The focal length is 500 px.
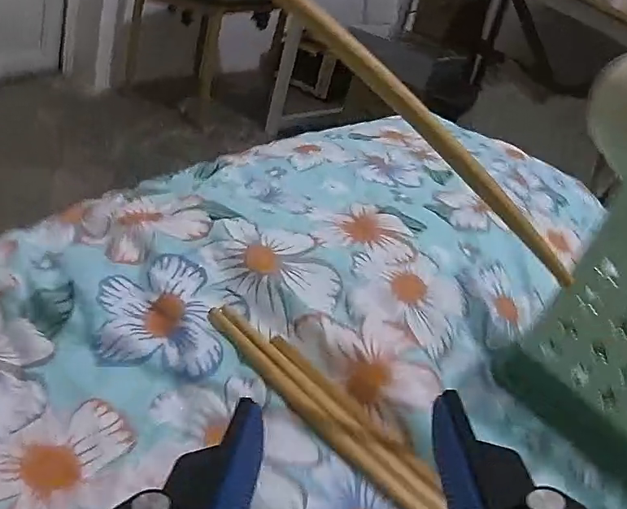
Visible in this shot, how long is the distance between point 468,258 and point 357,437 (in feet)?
0.498

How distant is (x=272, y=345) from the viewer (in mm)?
212

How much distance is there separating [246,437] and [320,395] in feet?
0.314

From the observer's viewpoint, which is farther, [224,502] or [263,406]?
[263,406]

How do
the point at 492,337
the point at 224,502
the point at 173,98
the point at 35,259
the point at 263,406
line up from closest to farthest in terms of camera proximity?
the point at 224,502 < the point at 263,406 < the point at 35,259 < the point at 492,337 < the point at 173,98

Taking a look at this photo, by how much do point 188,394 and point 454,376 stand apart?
0.396 ft

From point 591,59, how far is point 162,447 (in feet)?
6.523

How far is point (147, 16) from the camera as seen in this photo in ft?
4.968

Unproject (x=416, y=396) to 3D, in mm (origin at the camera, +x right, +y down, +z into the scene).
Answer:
(42, 57, 194)

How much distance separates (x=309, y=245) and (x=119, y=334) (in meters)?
0.105

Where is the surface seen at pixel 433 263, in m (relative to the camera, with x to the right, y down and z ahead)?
(0.065, 0.004, 0.266)

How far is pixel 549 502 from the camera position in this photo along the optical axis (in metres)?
0.068

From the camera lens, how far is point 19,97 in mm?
1432

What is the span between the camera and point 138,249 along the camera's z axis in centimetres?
23.1

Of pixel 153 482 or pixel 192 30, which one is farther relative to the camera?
pixel 192 30

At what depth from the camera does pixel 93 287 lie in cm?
20.9

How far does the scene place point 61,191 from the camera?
1.087 metres

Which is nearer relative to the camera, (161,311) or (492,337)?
(161,311)

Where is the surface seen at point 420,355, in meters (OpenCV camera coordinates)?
(0.048, 0.046, 0.219)

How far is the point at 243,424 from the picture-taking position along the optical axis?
4.10 inches

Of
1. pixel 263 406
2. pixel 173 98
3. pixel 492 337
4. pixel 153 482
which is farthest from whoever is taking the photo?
pixel 173 98

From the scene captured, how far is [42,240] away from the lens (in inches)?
9.21

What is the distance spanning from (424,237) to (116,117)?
139.5 centimetres
